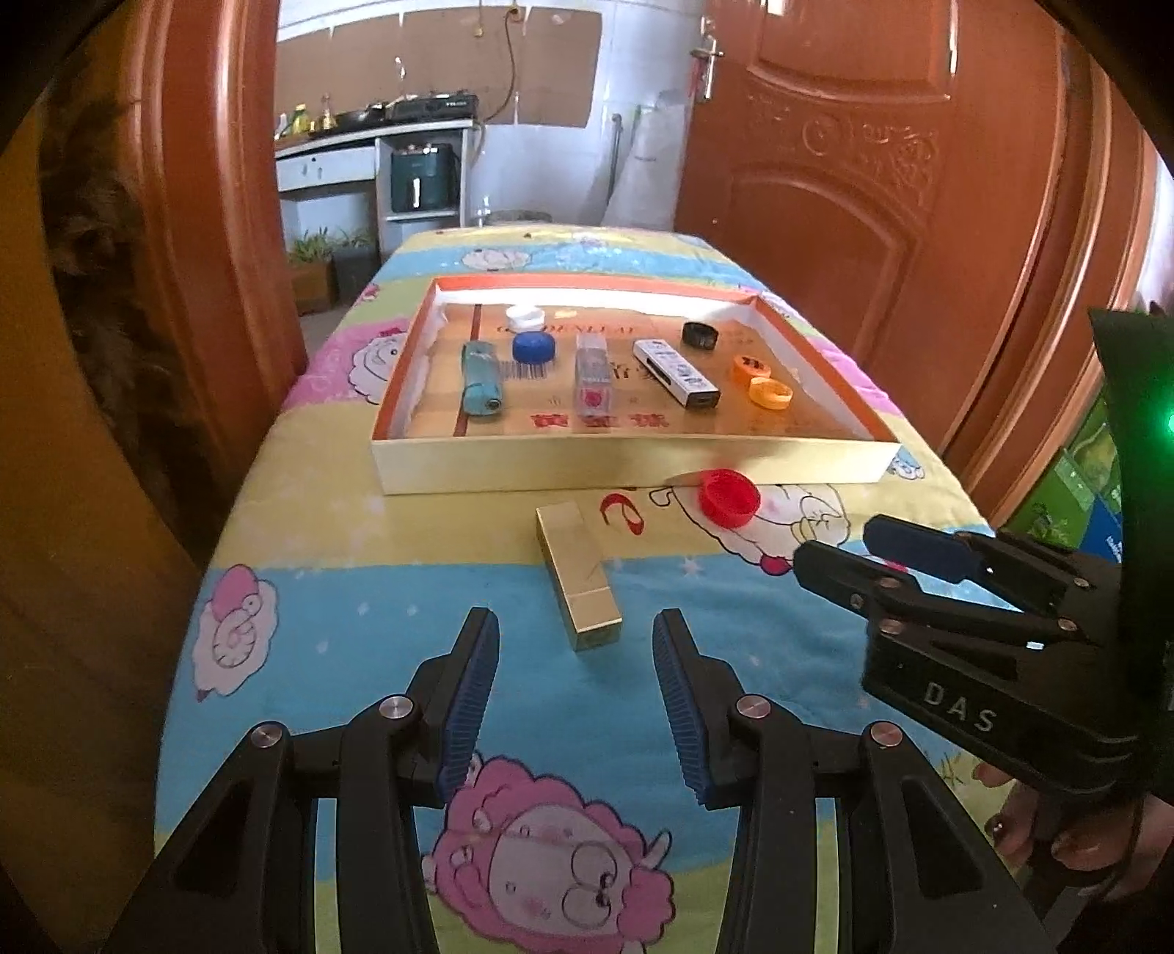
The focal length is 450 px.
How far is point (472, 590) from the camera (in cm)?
17.7
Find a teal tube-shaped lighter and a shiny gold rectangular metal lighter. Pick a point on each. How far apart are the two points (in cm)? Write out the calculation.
Teal tube-shaped lighter: at (478, 356), depth ≈ 27.4 cm
Shiny gold rectangular metal lighter: at (593, 617), depth ≈ 15.7 cm
Offset in the image plane ≈ 15.1 cm
Depth offset = 27.4 - 15.7 = 11.7 cm
Distance = √(offset in the image plane² + depth offset²) = √(15.1² + 11.7²) = 19.1 cm
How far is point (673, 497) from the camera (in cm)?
22.4
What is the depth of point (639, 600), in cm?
18.1
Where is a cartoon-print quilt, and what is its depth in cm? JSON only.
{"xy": [572, 839], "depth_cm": 11.6}
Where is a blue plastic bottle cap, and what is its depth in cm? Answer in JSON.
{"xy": [532, 346], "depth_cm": 29.3}
